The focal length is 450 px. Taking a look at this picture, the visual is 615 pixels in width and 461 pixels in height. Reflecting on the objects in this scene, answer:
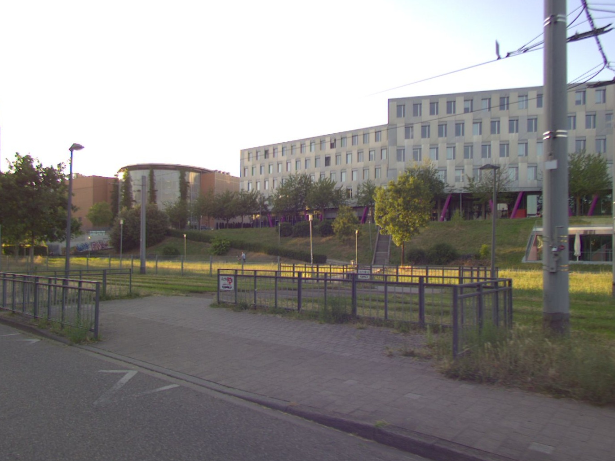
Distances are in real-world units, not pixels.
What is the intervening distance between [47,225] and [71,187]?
7.41 feet

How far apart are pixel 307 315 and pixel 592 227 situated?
55070 mm

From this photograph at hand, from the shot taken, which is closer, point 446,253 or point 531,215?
point 446,253

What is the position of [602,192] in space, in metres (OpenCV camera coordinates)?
(40.70, -5.10, 63.33)

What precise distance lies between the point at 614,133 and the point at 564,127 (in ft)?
254

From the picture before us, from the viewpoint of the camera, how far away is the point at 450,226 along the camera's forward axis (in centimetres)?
6485

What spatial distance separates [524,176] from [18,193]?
72429 millimetres

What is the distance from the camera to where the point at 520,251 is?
52428mm

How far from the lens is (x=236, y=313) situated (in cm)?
1051

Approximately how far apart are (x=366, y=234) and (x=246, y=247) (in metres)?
19.8

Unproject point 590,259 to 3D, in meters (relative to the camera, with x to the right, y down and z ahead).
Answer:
(28.90, 2.93, 46.64)

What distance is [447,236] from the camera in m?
61.1

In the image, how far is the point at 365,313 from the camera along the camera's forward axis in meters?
9.57

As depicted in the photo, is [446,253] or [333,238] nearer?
[446,253]

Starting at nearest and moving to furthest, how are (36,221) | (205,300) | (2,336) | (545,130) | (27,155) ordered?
(545,130) → (2,336) → (205,300) → (27,155) → (36,221)

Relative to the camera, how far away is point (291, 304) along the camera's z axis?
37.6 feet

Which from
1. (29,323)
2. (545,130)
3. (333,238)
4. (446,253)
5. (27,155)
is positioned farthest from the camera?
(333,238)

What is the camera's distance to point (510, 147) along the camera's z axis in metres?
72.9

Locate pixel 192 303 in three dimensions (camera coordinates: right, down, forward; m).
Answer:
(-3.26, 2.01, 12.53)

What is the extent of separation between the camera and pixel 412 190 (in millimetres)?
42319

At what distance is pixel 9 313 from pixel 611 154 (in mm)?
80444

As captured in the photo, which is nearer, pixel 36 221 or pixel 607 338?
pixel 607 338

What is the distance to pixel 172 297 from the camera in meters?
14.2
